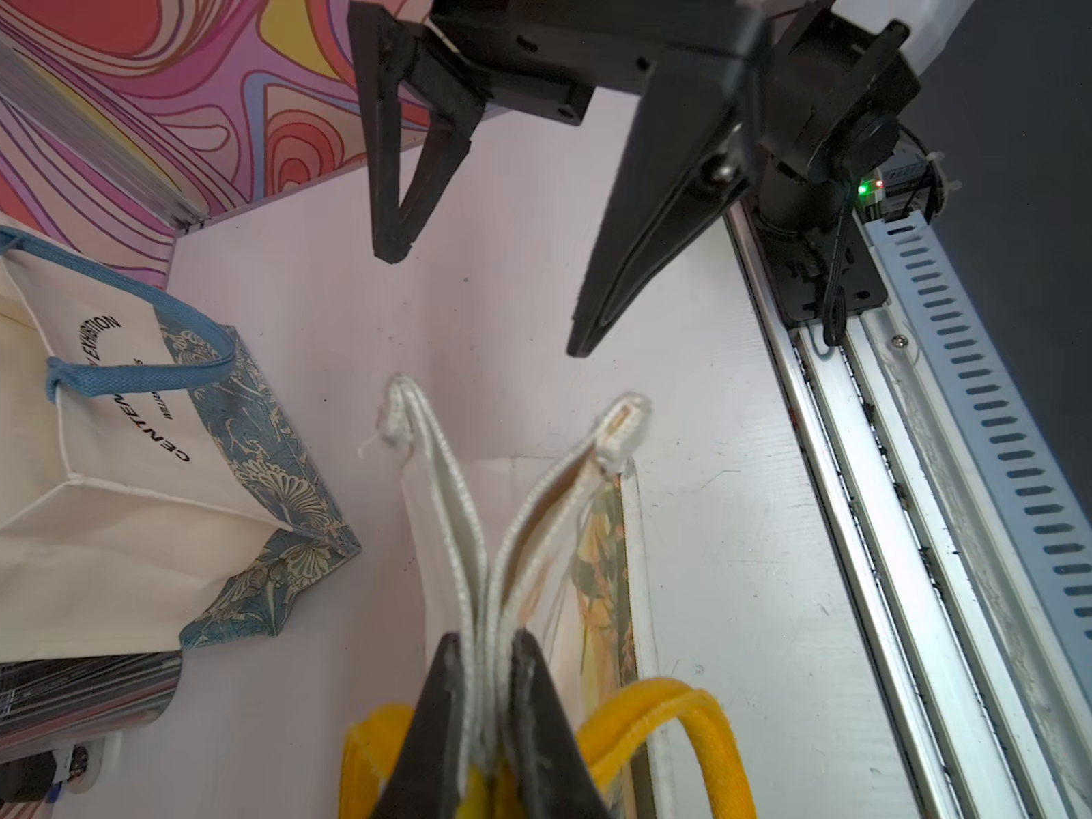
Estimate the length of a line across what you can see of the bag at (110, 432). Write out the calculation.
Real size ~ 28.2 cm
Opposite edges: (100, 265), (125, 652)
Apparent size = sqrt((125 - 100)**2 + (652 - 265)**2) = 388 px
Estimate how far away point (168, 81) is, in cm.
56.3
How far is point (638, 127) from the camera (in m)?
0.122
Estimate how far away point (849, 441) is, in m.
0.334
